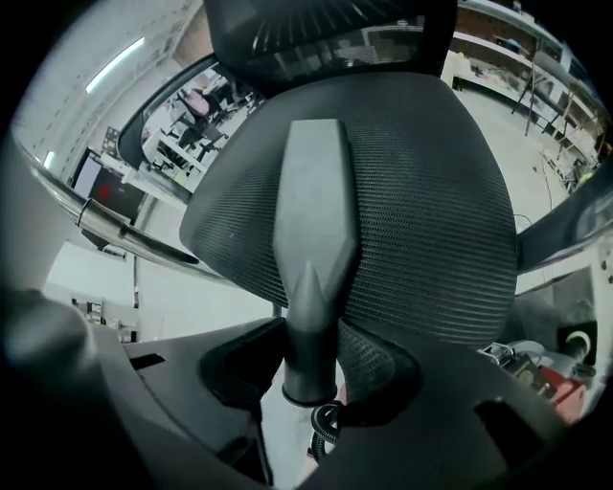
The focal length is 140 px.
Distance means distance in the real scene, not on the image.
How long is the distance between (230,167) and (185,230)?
144 mm

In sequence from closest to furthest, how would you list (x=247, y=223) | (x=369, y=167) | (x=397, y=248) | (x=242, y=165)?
(x=397, y=248) < (x=369, y=167) < (x=247, y=223) < (x=242, y=165)

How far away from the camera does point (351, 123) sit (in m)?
0.14

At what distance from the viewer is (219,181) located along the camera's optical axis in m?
0.21

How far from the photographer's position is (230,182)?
197mm

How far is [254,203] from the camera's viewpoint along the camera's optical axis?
160 millimetres

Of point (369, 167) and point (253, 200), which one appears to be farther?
point (253, 200)

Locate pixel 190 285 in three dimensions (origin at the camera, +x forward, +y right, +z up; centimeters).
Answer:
(110.9, -112.8, -34.6)

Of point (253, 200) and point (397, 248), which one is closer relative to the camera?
point (397, 248)

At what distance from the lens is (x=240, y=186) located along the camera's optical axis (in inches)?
7.15

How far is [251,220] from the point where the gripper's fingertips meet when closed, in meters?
0.11

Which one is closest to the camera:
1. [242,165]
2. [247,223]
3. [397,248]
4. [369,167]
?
[397,248]

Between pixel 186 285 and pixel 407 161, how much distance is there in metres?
1.69

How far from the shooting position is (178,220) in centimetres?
145.8

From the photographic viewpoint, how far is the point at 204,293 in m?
1.03

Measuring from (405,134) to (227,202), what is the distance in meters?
0.23

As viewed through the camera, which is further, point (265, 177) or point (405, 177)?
point (265, 177)

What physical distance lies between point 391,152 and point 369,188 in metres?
0.05

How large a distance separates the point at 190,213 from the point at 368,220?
1.017 feet

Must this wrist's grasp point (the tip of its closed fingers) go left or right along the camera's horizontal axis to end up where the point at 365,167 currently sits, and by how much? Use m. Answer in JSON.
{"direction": "right", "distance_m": 0.057}

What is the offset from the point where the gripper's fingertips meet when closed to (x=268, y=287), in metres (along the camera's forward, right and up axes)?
(0.018, -0.030, 0.018)

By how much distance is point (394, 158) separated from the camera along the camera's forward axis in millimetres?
112

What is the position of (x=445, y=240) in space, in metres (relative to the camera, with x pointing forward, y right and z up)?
(0.082, 0.097, 0.006)

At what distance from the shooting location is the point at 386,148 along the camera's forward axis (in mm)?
117

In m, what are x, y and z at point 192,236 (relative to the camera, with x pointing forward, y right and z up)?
(0.204, -0.200, 0.020)

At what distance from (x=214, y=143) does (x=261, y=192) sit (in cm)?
246.9
